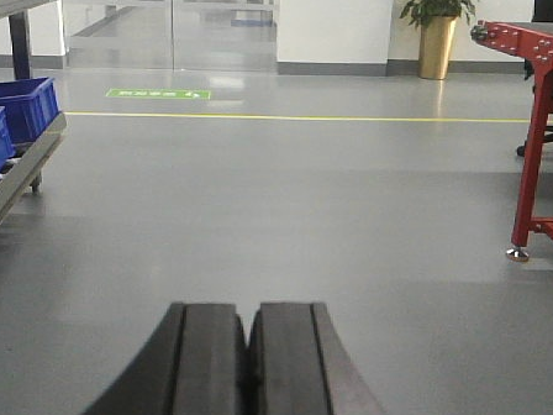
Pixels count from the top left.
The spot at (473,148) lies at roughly 332 cm from the camera.
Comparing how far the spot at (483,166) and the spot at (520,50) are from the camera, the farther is the spot at (483,166).
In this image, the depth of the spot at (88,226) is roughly 222 cm.
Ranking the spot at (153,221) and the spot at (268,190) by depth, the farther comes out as the spot at (268,190).
